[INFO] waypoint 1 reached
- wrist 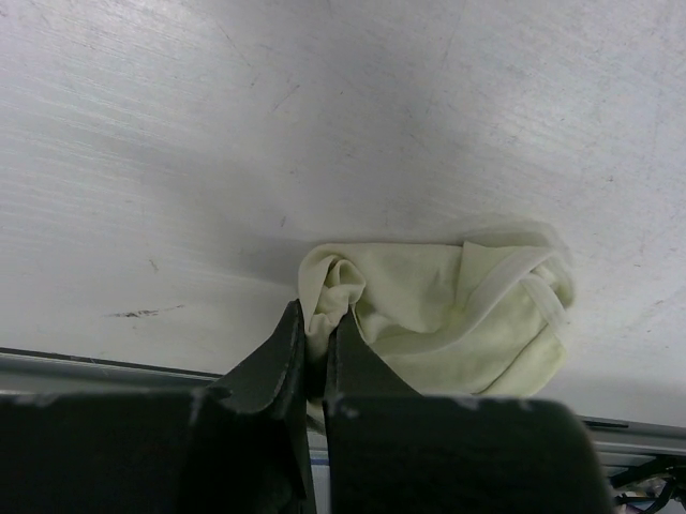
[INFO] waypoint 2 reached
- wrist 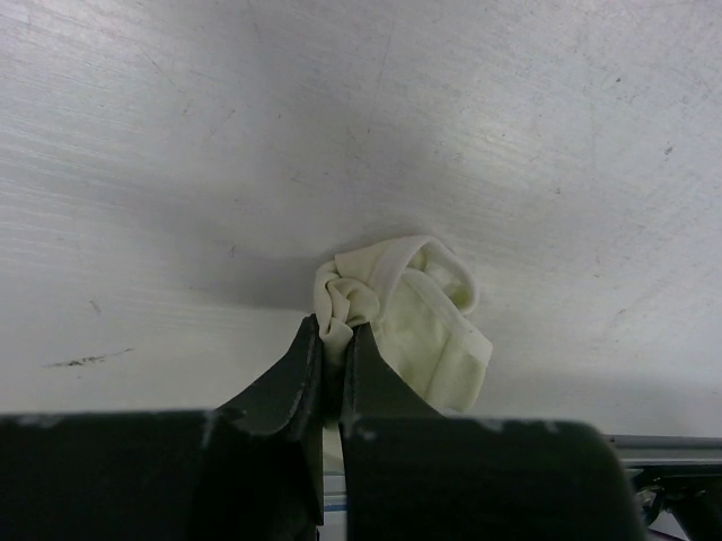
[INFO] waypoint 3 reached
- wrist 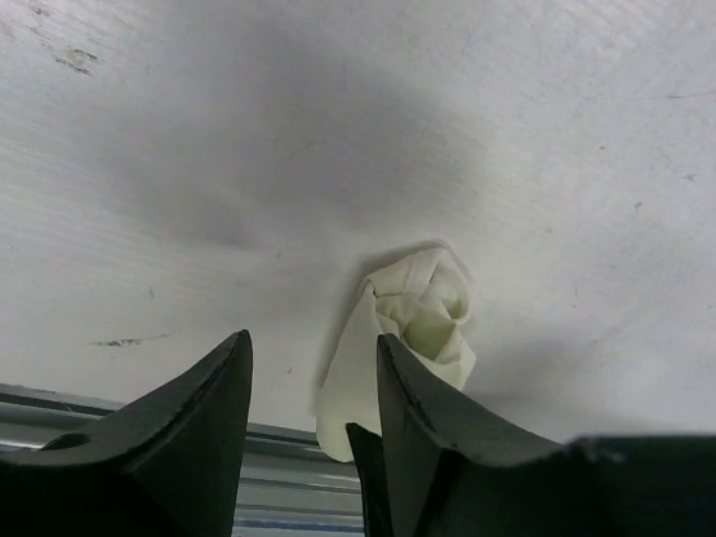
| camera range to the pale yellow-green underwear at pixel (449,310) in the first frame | 16 cm. |
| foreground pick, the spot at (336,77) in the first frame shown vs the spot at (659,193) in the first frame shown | The spot at (336,77) in the first frame shown. |
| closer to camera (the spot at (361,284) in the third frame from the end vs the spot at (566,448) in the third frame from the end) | The spot at (566,448) in the third frame from the end. |
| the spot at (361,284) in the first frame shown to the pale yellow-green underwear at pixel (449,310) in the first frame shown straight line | 4 cm. |
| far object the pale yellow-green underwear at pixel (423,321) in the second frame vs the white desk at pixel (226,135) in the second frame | The pale yellow-green underwear. |
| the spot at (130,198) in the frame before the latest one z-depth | 12 cm. |
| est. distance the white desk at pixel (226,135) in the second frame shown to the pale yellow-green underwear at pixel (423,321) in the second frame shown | 9 cm. |
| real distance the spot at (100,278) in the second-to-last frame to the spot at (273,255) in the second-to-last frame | 5 cm. |
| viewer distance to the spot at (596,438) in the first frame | 32 cm. |
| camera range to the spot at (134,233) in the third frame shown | 16 cm. |
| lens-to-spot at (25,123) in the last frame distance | 13 cm. |
